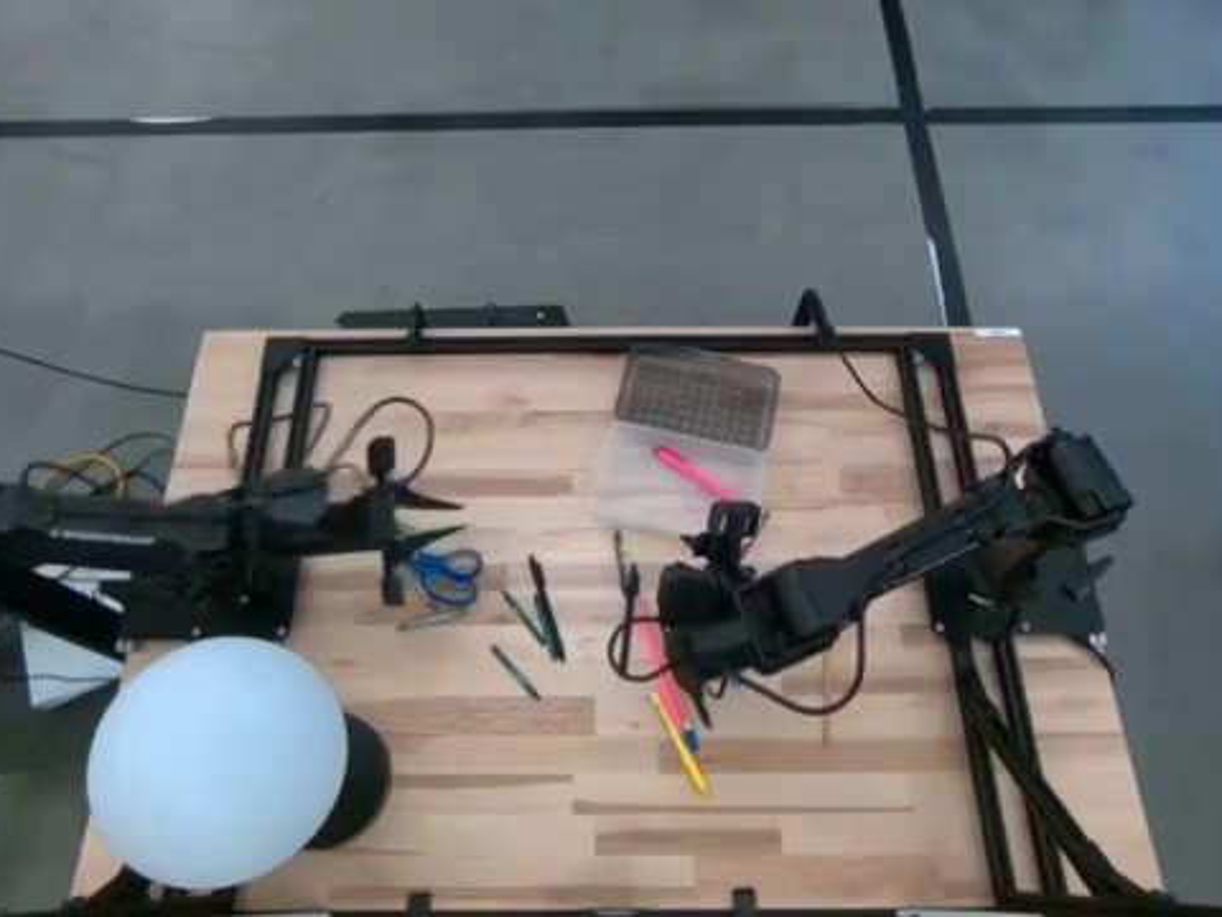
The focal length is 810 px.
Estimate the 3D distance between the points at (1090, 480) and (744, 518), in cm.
31.2
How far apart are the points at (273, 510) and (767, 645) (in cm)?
47.7
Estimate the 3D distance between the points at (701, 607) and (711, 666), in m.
0.095
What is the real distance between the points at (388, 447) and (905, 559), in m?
0.534
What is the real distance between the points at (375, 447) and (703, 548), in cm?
37.2
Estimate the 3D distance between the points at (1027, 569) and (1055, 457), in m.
0.242
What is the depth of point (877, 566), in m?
0.689
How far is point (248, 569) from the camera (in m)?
0.921
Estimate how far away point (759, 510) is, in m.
0.847
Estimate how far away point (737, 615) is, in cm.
75.4
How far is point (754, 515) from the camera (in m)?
0.844
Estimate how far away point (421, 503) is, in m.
0.901
